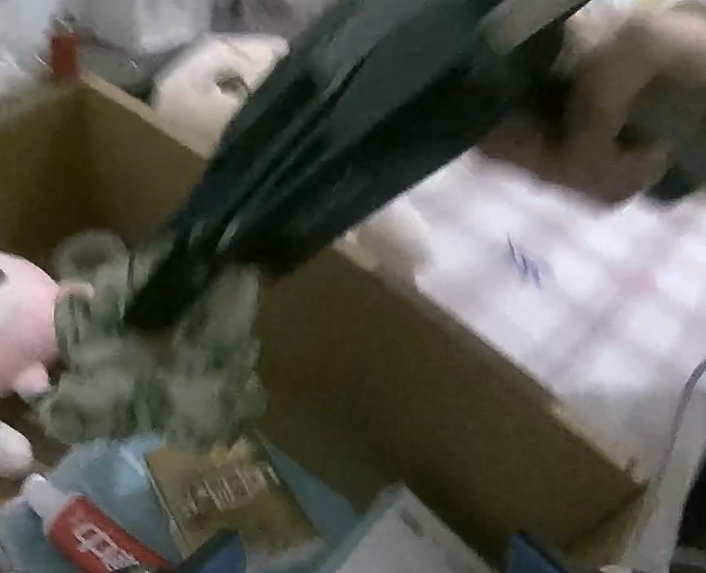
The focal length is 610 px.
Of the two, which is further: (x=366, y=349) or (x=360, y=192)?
(x=366, y=349)

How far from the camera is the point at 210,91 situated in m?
0.36

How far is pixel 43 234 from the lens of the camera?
342 mm

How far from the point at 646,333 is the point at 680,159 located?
0.25 m

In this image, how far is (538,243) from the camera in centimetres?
45.0

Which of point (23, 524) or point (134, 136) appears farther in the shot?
point (134, 136)

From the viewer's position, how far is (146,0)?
135.8cm

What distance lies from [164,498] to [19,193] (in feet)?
0.66

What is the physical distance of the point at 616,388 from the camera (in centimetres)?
36.2

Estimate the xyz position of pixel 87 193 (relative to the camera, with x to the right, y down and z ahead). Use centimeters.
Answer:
(-17.0, -6.5, 35.7)

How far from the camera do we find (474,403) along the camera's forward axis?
0.25 meters

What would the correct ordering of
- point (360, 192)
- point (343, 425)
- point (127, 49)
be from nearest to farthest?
1. point (360, 192)
2. point (343, 425)
3. point (127, 49)

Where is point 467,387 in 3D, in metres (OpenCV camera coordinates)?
(0.048, 0.042, 0.247)

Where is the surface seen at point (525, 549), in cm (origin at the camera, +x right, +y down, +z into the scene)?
(3.8, 5.7, 11.9)

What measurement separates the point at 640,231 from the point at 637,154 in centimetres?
35.1

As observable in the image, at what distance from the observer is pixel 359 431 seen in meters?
0.30

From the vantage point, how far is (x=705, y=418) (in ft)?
1.17

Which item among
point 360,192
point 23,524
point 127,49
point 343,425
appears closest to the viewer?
point 360,192

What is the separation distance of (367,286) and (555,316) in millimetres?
190

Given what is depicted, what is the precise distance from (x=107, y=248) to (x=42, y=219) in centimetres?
4.9

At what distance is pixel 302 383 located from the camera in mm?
312

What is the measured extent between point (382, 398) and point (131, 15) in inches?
59.65

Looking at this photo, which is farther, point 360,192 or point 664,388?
point 664,388
